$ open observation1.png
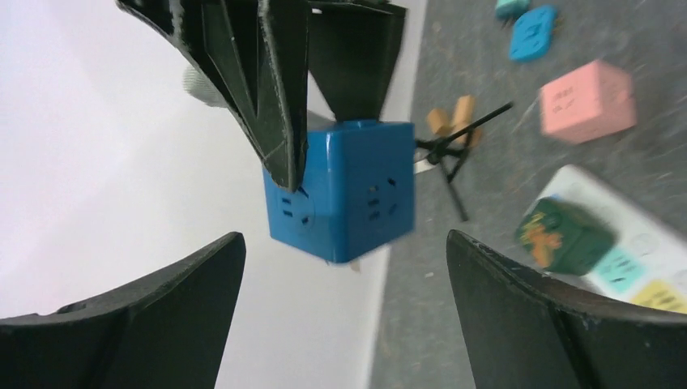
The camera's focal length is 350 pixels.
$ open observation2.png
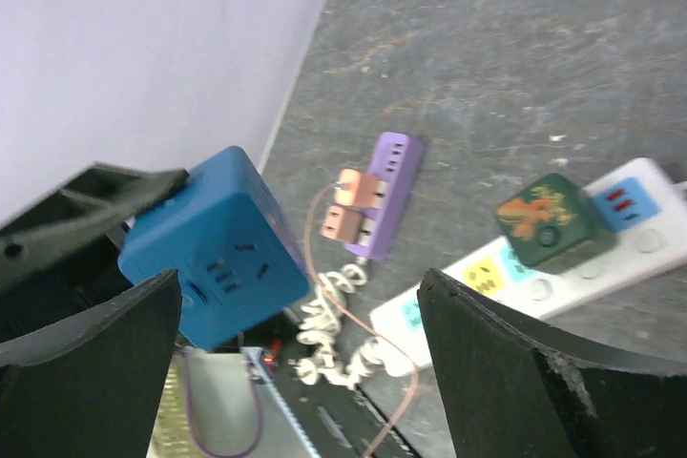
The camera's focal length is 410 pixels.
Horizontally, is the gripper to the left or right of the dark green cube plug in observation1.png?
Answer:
left
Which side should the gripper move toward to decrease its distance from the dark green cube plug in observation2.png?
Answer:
right
